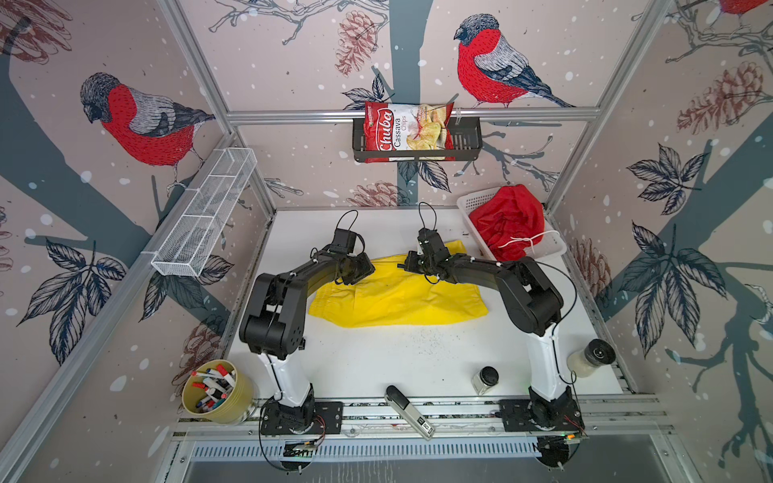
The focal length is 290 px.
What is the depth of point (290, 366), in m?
0.56
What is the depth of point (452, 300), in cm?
93.1
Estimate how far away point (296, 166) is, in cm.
114.3
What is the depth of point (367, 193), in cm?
125.5
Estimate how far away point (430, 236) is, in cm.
82.3
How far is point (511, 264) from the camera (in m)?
0.61
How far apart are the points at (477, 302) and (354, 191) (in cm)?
66.3
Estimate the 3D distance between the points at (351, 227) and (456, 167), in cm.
51.0
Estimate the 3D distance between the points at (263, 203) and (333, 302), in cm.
58.9
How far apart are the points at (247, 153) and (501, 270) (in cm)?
81.0
